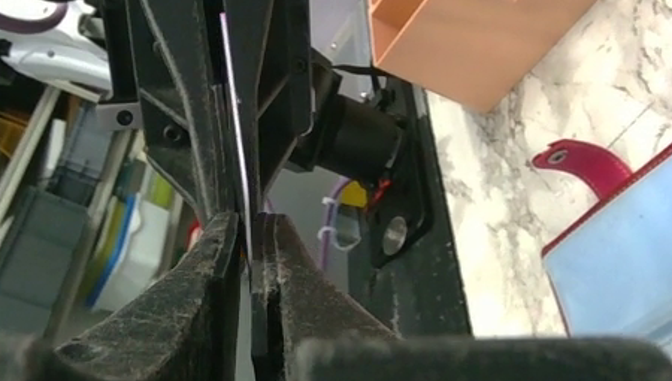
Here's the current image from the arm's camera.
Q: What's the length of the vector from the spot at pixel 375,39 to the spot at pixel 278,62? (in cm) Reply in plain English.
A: The distance separating the spot at pixel 375,39 and the spot at pixel 278,62 is roughly 23.3 cm.
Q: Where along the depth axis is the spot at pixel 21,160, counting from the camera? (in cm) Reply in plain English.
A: The spot at pixel 21,160 lies at roughly 233.5 cm from the camera.
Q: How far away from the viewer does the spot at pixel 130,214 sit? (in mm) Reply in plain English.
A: From where the picture was taken, the spot at pixel 130,214 is about 2398 mm away.
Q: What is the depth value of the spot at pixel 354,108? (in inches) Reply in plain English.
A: From where the picture was taken, the spot at pixel 354,108 is about 20.5 in away.
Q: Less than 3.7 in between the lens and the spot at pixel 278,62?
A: No
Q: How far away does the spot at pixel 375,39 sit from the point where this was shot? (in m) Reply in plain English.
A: From the lens, the spot at pixel 375,39 is about 0.430 m away.
